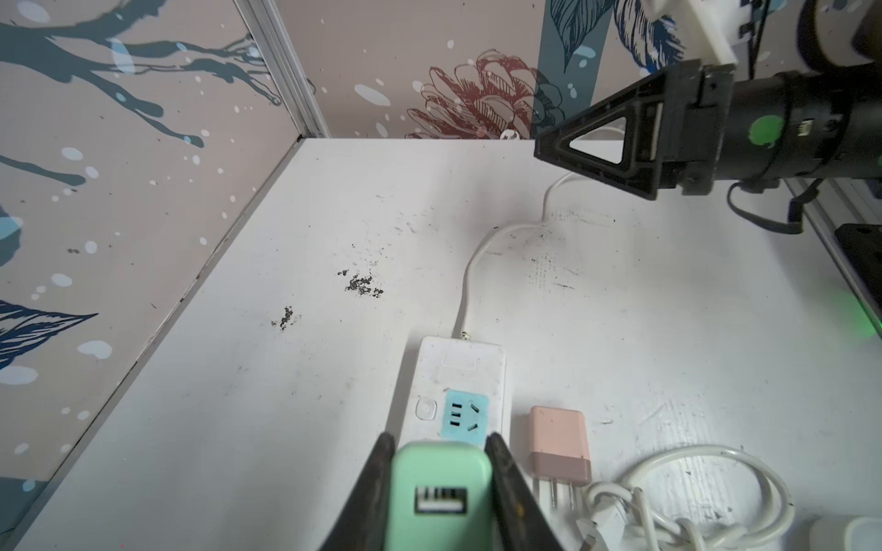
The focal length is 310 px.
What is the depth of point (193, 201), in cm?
43.0
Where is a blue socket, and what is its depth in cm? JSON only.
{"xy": [465, 412], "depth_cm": 24.7}
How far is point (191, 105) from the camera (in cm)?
41.6
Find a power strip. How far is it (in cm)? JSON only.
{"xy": [458, 377], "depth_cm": 26.3}
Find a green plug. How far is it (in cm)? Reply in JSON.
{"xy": [441, 496], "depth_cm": 7.3}
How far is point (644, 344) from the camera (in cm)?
28.9
